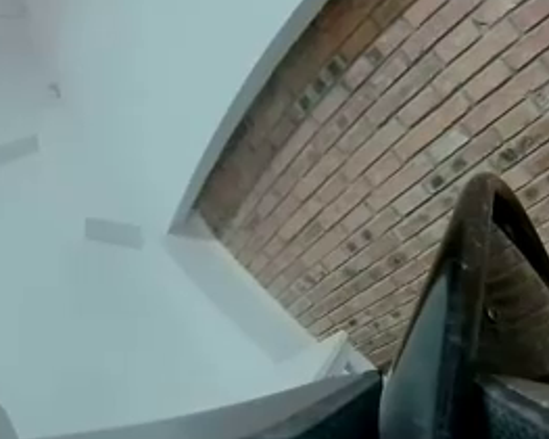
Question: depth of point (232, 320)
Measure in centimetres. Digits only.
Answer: 124.8

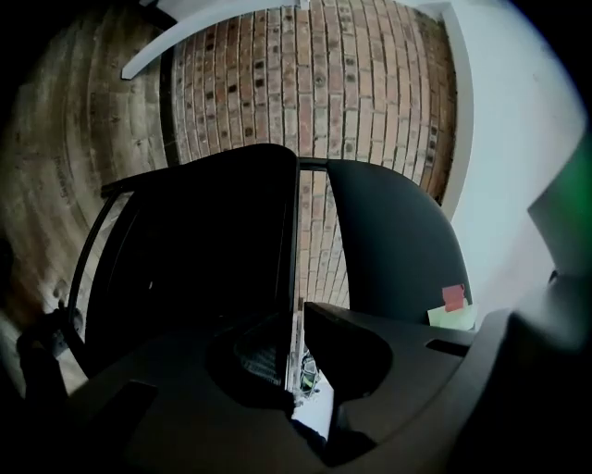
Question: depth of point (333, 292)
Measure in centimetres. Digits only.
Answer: 94.5

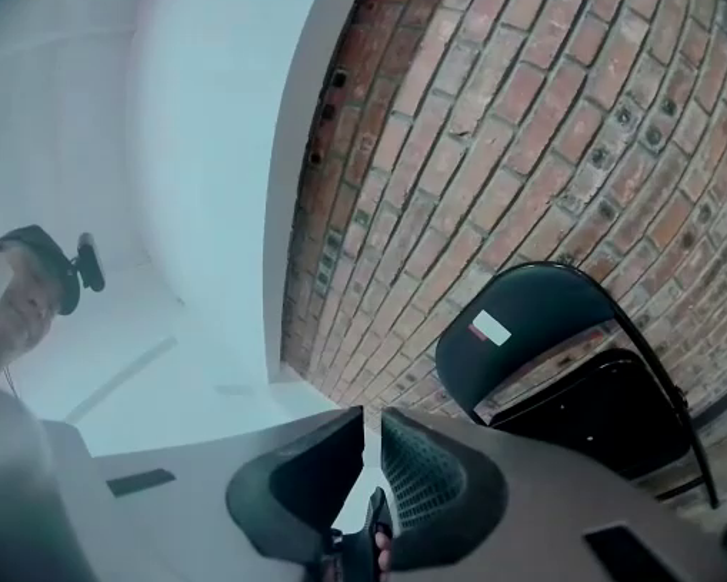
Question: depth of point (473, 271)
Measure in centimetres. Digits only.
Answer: 41.0

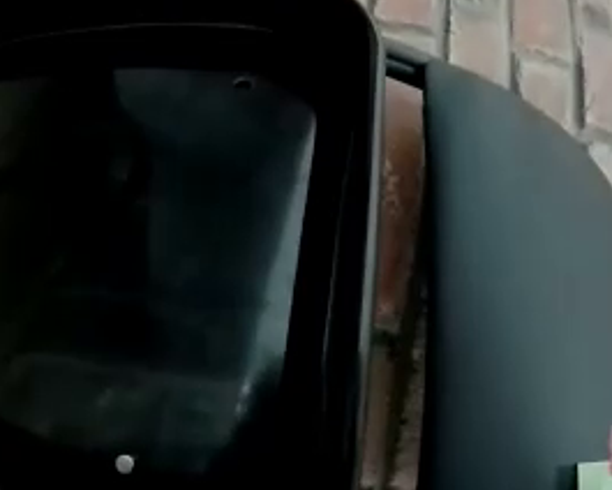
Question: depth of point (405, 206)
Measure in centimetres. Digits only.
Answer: 24.0

